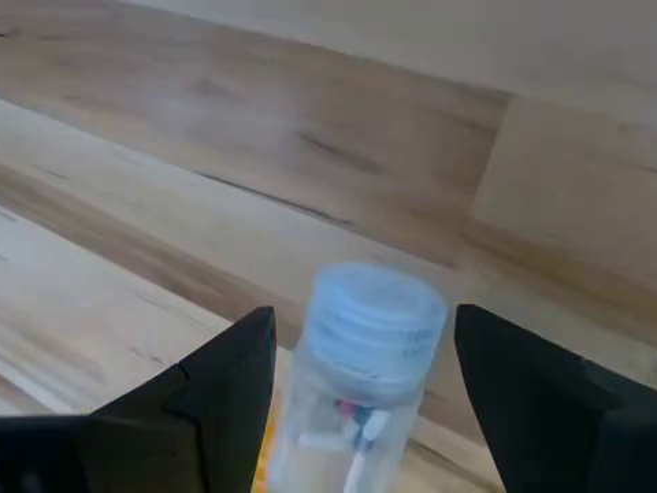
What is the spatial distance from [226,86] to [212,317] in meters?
0.07

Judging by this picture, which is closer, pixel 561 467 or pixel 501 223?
pixel 561 467

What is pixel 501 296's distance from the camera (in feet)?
0.35

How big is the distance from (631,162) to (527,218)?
23 mm

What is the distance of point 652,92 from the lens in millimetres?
86

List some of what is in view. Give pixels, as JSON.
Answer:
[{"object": "clear bottle", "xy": [356, 370]}]

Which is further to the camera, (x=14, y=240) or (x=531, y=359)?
(x=14, y=240)

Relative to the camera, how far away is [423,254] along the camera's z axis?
0.11m

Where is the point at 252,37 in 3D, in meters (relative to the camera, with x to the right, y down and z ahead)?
(-0.020, -0.056, 0.119)

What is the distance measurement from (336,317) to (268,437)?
0.178 feet

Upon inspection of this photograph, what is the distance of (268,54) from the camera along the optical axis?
11.8 centimetres

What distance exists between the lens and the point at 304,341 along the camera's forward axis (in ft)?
0.43

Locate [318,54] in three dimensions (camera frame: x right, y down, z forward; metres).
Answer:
(-0.003, -0.049, 0.112)

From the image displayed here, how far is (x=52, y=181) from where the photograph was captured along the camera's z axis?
0.17 m

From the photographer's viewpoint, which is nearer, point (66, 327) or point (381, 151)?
point (381, 151)

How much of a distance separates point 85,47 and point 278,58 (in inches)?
2.89

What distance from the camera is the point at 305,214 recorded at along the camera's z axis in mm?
124

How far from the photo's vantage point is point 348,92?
0.11 m
